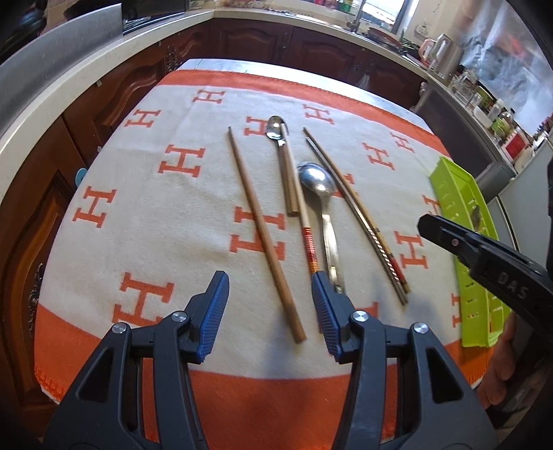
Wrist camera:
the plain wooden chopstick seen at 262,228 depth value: 7.1 inches
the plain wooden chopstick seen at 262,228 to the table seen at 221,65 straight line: 15.6 inches
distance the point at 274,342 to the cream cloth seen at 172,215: 5.3 inches
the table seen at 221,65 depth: 14.3 inches
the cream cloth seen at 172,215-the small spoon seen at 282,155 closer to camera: The cream cloth
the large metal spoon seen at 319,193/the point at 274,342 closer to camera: The point at 274,342
